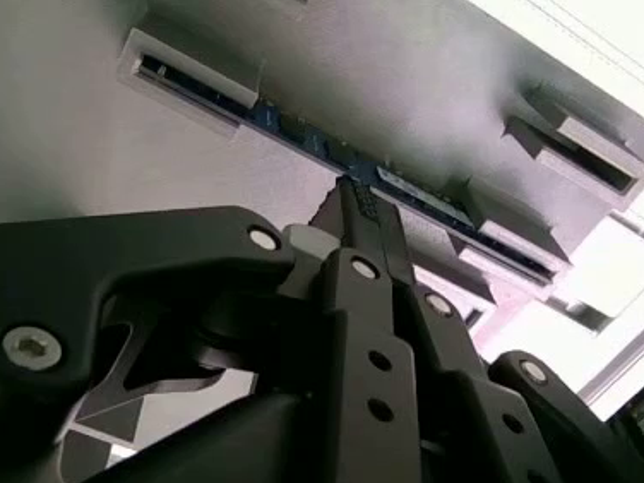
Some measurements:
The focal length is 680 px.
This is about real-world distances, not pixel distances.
Input: What is the Euclidean distance between the point at (2, 112) and the point at (273, 120)? Tell me briefly.
Output: Approximately 8.2 cm.
Input: Could you check which is nearer to the camera, the point at (261, 422) or the ram near (418, 190)? Answer in a sentence.
Output: The nearer one is the point at (261, 422).
Input: How much more remote from the camera is the point at (524, 238) than the point at (326, 475)? Tell me briefly.
Output: Around 13.4 cm deeper.
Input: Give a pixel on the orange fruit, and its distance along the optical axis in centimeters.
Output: I can't see the orange fruit here.
